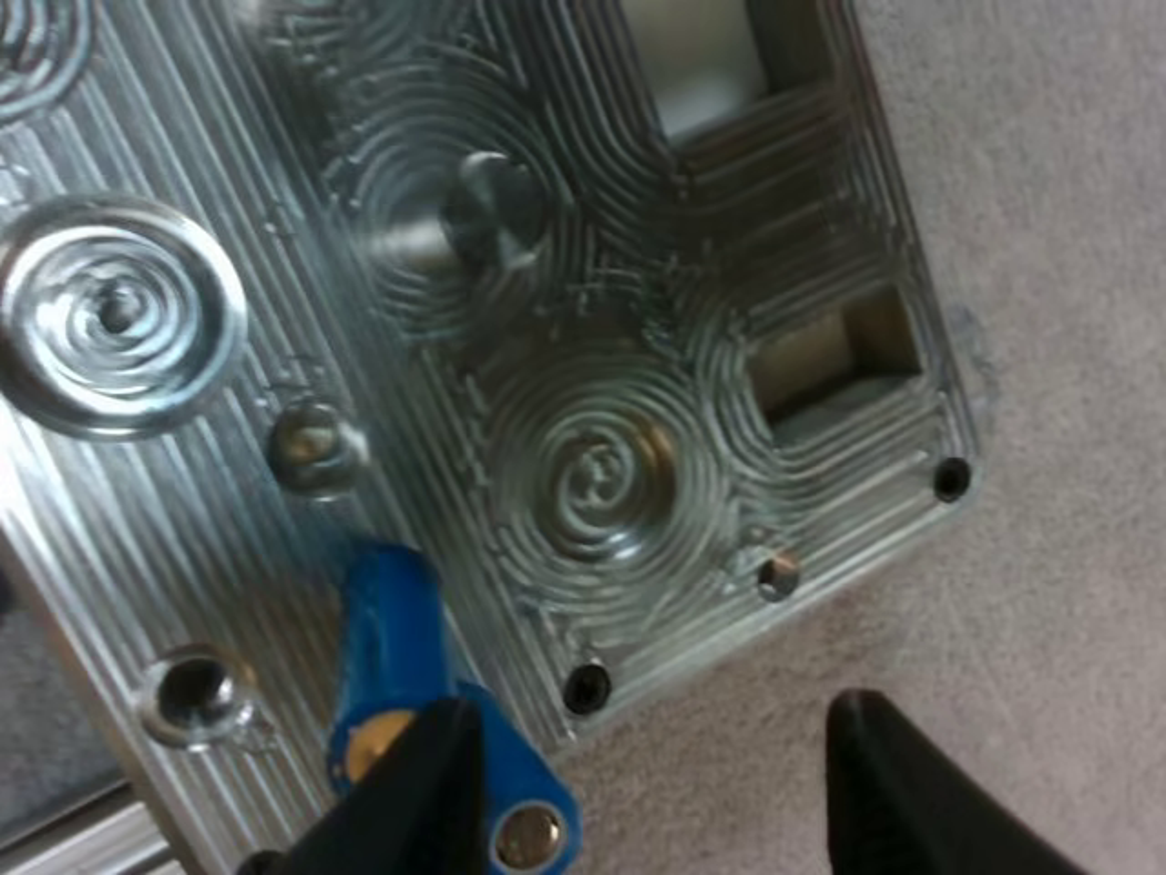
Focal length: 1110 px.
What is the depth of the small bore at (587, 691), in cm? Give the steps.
True size ≈ 1.0 cm
Opposite edges: (587, 666), (587, 715)
Apparent size = 715 - 666 = 49 px
Distance = focal length · true size / apparent size = 1110 · 1.0 / 49 = 22.7 cm
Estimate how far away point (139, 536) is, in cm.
18.7
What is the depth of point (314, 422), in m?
0.195
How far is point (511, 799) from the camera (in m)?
0.170
